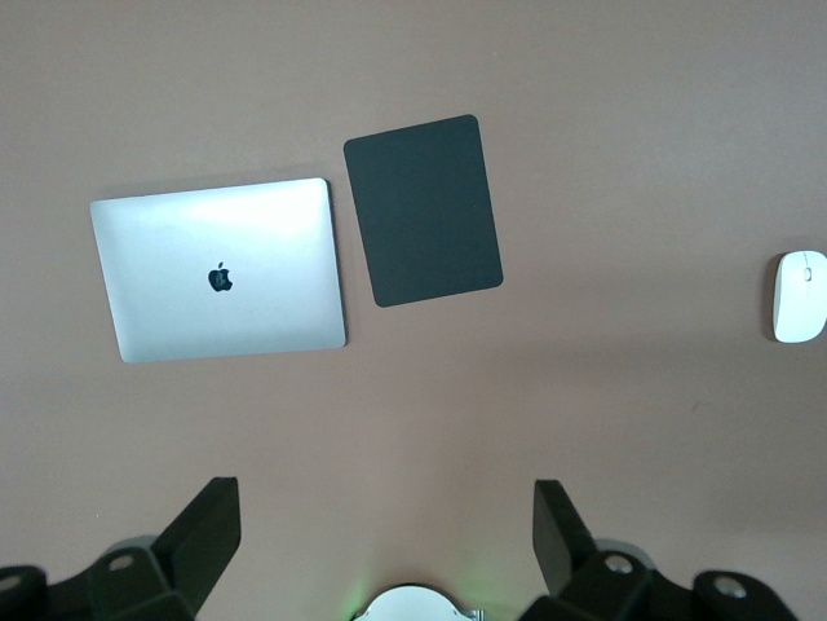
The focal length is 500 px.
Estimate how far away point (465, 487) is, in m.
0.683
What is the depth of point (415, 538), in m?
0.702
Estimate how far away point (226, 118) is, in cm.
60.1
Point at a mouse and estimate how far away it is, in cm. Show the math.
Pixel: (800, 295)
Edge pixels: (799, 251), (799, 342)
Apparent size = 342 - 251 = 91 px
Actual size ≈ 11.2 cm
Depth = focal length * actual size / apparent size = 500 * 11.2 / 91 = 61.5 cm
